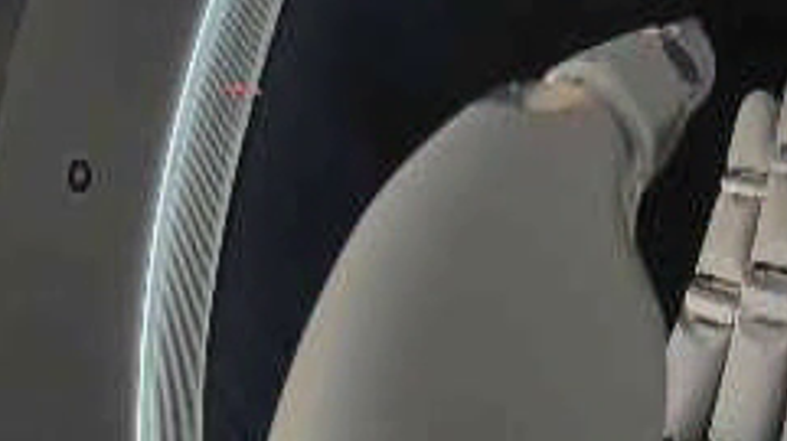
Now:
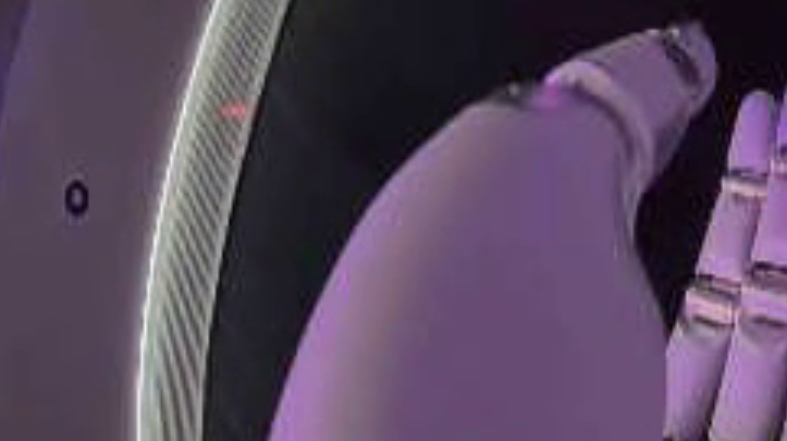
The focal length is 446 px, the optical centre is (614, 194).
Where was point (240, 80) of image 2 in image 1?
[240, 60]
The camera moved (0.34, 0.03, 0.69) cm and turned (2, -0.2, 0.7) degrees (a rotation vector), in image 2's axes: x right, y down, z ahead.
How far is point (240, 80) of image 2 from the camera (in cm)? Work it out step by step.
Match in image 1: (240, 60)
Lens distortion: too large to triangulate
Depth ≈ 86.3 cm
